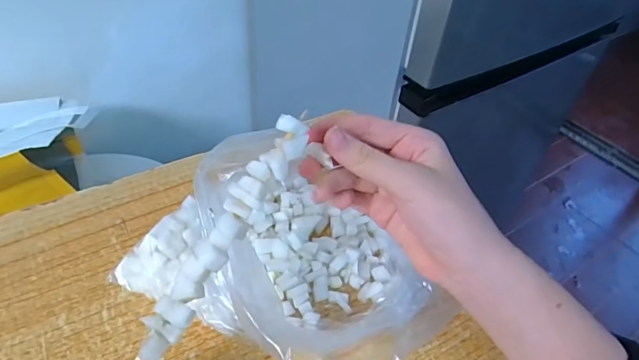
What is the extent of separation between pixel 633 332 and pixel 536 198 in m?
0.53

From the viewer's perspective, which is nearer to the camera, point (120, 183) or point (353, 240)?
point (353, 240)

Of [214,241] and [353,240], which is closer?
[214,241]

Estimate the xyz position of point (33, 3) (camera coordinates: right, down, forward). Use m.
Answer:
(-0.540, -0.332, 0.812)

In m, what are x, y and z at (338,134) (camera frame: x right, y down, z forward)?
(0.010, -0.026, 0.256)

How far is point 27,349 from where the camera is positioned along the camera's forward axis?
302mm

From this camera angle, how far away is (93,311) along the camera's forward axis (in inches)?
12.85

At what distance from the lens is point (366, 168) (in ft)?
0.84

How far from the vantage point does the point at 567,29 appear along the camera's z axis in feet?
3.85

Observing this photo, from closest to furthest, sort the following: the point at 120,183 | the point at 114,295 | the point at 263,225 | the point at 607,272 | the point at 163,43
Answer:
the point at 114,295, the point at 263,225, the point at 120,183, the point at 163,43, the point at 607,272

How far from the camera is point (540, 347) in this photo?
253 millimetres

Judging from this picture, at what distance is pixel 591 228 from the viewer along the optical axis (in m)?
1.60

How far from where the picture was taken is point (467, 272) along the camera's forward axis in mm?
251

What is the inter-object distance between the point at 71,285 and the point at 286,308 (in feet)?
0.57

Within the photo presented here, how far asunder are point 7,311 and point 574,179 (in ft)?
6.23

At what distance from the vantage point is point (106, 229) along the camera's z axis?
0.38m

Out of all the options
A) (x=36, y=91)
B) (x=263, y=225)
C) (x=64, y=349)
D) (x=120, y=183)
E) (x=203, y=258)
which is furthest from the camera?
(x=36, y=91)

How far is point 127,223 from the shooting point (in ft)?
1.27

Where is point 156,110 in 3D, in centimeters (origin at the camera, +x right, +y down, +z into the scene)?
(-38.8, -16.3, 102.4)

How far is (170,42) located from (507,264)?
3.022 ft

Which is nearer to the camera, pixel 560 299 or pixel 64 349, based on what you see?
pixel 560 299

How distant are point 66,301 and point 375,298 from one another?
0.24m
